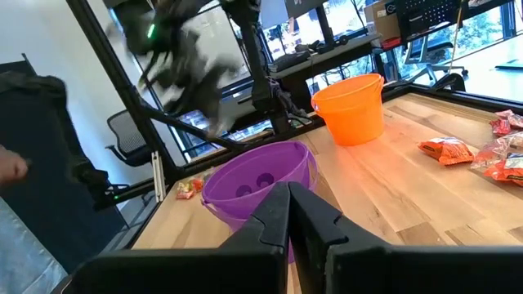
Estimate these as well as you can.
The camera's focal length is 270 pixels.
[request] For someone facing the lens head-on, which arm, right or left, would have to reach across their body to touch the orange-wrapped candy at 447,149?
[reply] Right.
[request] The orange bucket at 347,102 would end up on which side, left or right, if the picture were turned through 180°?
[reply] Left.
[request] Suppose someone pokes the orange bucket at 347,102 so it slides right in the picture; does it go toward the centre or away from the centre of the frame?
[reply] Away from the centre.
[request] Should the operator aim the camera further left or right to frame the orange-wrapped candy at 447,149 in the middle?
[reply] Right.
